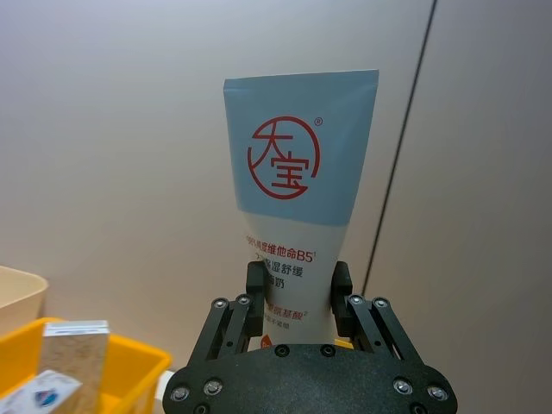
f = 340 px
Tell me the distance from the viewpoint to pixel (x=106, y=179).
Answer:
49.9 cm
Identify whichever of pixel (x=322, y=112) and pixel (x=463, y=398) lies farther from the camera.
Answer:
pixel (x=463, y=398)
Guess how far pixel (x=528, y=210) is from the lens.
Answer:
43.0 cm
